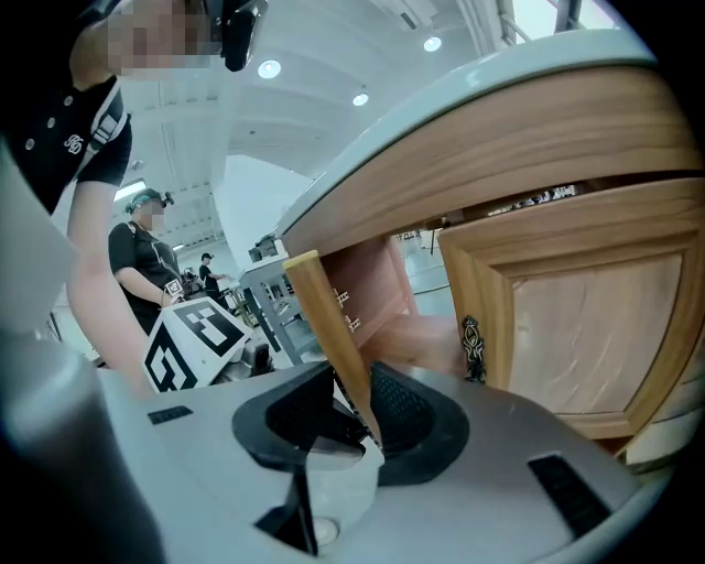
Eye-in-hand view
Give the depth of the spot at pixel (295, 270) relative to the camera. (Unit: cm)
~9.3 centimetres

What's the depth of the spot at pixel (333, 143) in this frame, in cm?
~541.7 centimetres

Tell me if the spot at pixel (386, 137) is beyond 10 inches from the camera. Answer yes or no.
no

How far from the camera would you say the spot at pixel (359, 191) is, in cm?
~15.3 centimetres

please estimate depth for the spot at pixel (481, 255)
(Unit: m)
~0.103 metres

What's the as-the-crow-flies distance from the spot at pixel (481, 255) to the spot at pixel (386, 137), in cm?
~11.9 centimetres

